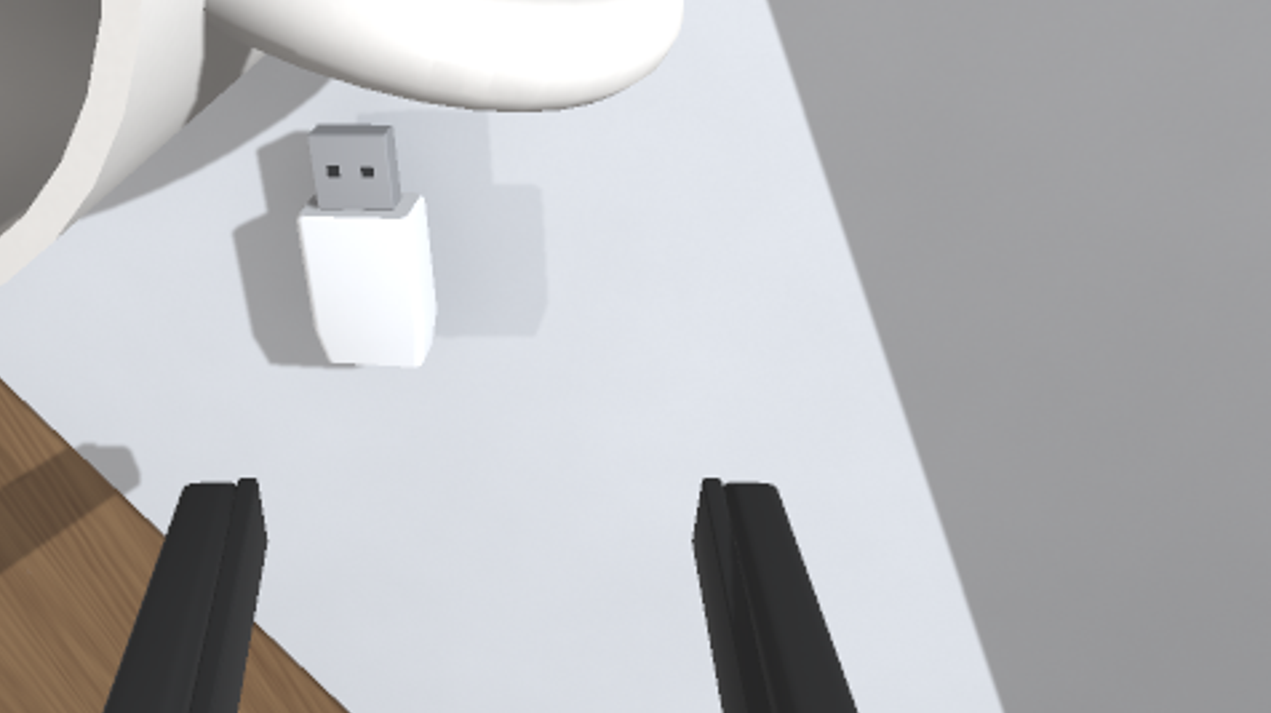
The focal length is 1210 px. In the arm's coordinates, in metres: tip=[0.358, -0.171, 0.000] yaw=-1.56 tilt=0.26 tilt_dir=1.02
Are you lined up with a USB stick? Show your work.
USB stick: at (367, 252)
Going straight down, the gripper lands at: (586, 197)
Gap right in the picture ~ -0.031 m
Gap up in the picture ~ -0.008 m
Picture right, in the arm's axes = (cos(yaw), sin(yaw)) = (cos(-1.56), sin(-1.56)) = (0.011, -1.000)
Picture up, in the arm's axes = (-sin(yaw), cos(yaw)) = (1.000, 0.011)
Move = gap right * picture right + gap up * picture up = -0.031 * (0.011, -1.000) + (-0.008) * (1.000, 0.011) = (-0.008, 0.031) m
Target = tip + move = (0.358, -0.171) + (-0.008, 0.031) = (0.350, -0.140) m
Distance to move = sqrt((-0.008)**2 + 0.031**2) = 0.032 m
Lined up (within 0.02 m)? 0.032 >= 0.02, so no
